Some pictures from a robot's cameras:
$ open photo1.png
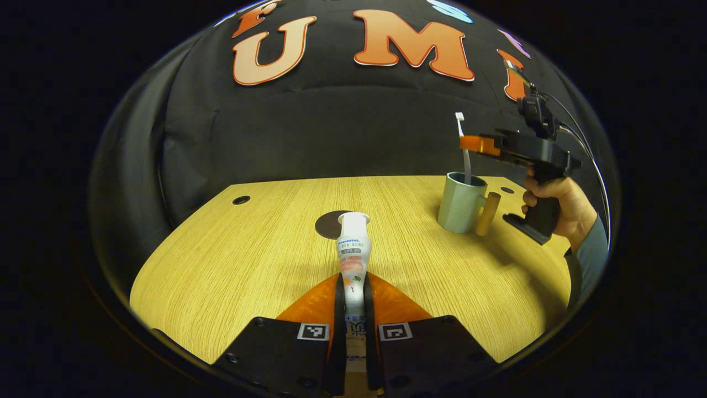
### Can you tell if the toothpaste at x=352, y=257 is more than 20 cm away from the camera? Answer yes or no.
no

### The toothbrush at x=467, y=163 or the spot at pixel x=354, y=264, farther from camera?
the toothbrush at x=467, y=163

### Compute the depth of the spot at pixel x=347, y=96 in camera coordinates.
Its depth is about 40.2 cm.

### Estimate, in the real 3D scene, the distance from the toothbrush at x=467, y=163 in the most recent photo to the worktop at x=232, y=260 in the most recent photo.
44.8 cm

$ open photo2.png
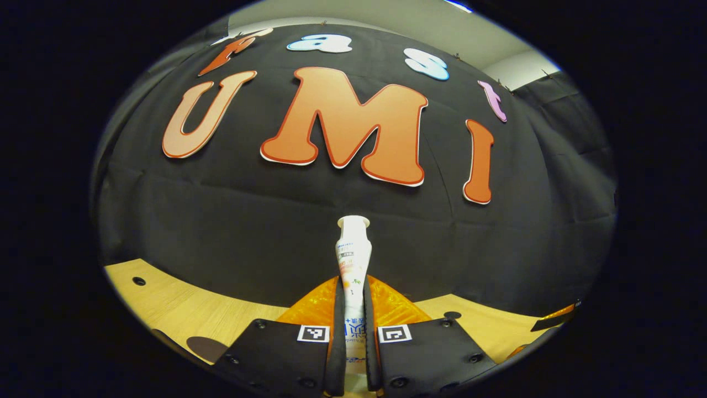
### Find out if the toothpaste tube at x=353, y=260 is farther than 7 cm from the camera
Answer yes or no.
yes

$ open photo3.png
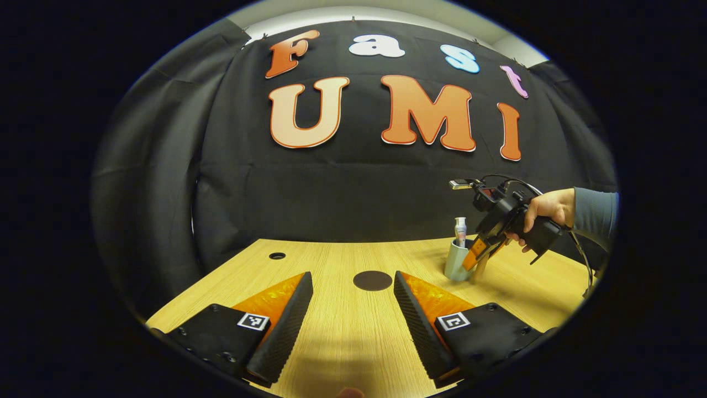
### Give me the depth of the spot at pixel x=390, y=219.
Estimated at 63.2 cm.

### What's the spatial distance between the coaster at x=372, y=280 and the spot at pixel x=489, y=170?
Around 67.4 cm, point to point.

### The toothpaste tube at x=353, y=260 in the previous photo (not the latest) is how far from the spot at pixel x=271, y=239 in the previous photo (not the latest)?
approx 27.6 cm

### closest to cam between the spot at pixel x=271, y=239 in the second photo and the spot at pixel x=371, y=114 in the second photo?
Pretty sure it's the spot at pixel x=271, y=239 in the second photo.

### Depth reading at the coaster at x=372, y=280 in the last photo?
It's 39.8 cm away.

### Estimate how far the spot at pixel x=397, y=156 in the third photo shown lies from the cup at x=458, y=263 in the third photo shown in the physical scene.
They're about 43.0 cm apart.

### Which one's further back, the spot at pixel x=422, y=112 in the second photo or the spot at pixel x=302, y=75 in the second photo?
The spot at pixel x=422, y=112 in the second photo, I'd say.

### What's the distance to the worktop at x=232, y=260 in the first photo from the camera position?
Roughly 23.7 cm.

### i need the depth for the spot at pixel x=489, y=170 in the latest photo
Close to 57.3 cm.

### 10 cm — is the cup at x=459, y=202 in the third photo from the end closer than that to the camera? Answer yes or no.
no

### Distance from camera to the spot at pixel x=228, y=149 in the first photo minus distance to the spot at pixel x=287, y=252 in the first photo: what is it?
That's about 19.9 cm.

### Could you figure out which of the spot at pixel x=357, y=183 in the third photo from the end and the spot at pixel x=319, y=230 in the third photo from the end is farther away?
The spot at pixel x=357, y=183 in the third photo from the end is deeper.

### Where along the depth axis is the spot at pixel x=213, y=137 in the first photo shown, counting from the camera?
The spot at pixel x=213, y=137 in the first photo shown sits about 43.1 cm away.

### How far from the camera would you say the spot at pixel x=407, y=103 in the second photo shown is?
42.3 cm or so.

